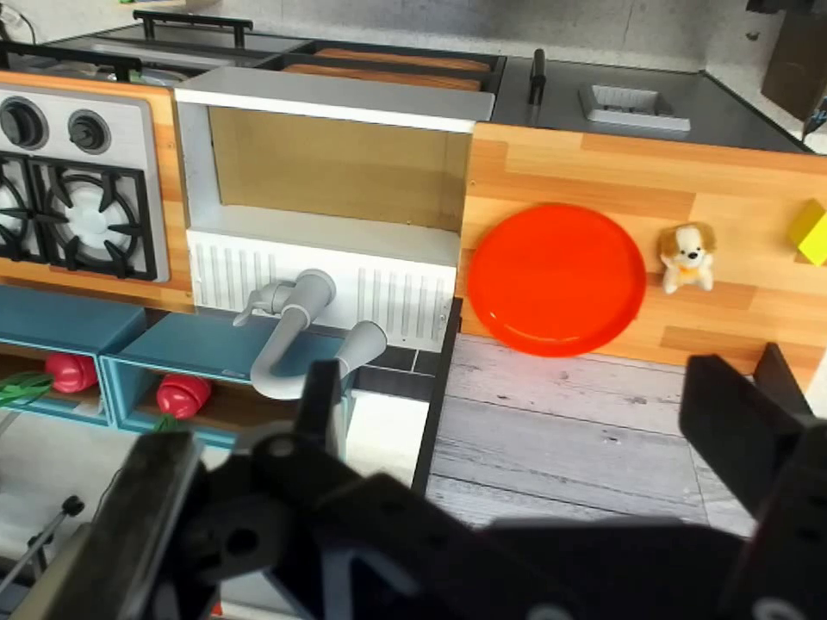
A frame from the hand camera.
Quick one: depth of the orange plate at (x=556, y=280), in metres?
0.690
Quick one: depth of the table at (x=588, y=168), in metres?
0.628
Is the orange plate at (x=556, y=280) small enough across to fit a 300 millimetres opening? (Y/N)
Y
